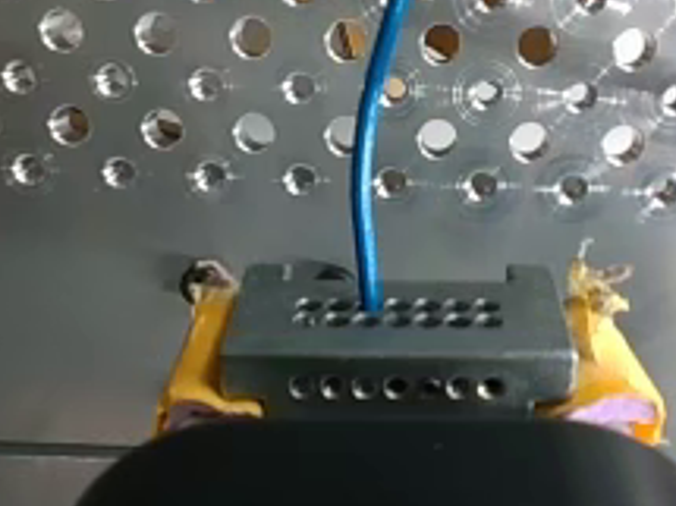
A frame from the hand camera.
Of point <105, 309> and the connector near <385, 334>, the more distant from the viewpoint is point <105, 309>.
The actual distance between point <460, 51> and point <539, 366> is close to 10.1 cm.
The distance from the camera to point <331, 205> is 21.1 cm.
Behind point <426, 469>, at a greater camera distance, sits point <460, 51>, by 11.8 cm.
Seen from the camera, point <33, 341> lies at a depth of 22.7 cm.
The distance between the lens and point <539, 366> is 11.5 cm.
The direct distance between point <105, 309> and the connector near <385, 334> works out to 12.0 cm.
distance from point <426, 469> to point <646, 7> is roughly 14.3 cm
